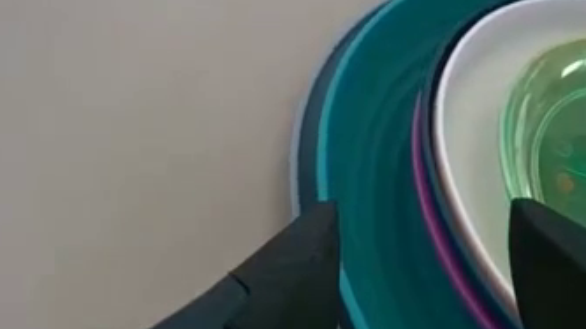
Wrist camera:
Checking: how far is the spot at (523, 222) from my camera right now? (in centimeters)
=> 9.2 centimeters
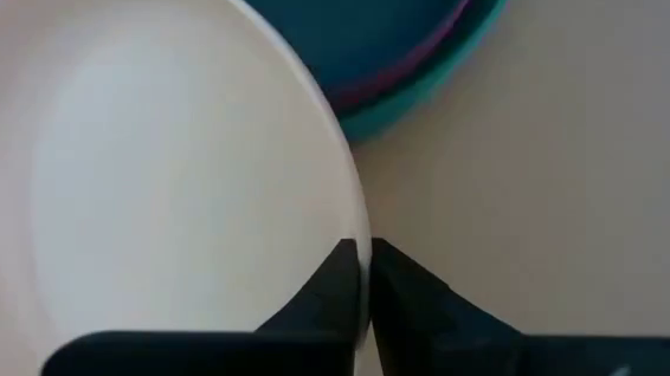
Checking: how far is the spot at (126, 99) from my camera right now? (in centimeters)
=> 13.8 centimeters
